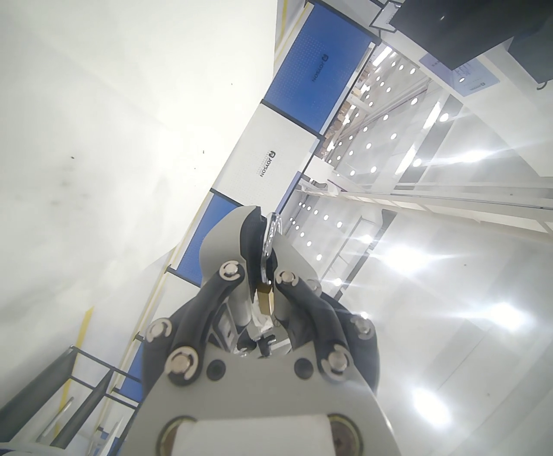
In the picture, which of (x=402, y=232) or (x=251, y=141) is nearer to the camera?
(x=251, y=141)

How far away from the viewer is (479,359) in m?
2.94

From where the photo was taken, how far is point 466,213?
3360mm

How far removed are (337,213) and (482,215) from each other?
3116mm

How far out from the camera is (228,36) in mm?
254

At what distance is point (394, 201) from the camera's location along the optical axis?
4200 millimetres

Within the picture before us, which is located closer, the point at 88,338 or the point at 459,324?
the point at 88,338

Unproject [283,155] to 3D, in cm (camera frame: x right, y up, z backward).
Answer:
(22.2, 109.4, -307.1)

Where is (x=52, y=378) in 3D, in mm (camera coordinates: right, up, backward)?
(-1901, -1319, -1612)

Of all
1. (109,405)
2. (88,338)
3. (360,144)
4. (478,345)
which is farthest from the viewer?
(360,144)

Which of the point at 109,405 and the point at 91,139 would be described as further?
the point at 109,405

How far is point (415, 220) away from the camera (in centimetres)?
412.9

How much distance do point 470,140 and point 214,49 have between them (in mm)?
4721

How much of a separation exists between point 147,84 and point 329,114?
3.33m

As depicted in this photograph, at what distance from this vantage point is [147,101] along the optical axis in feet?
0.63

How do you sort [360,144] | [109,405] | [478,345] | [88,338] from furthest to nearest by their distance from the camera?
[360,144], [109,405], [478,345], [88,338]

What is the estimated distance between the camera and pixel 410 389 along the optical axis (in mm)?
3710

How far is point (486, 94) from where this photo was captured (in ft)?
7.17

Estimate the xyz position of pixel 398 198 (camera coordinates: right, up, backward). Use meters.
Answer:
(2.624, 0.602, -4.107)

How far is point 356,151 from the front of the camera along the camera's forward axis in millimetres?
5714

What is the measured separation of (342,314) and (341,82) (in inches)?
143.89

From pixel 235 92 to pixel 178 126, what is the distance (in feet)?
0.59

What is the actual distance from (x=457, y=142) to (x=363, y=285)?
3.35 m
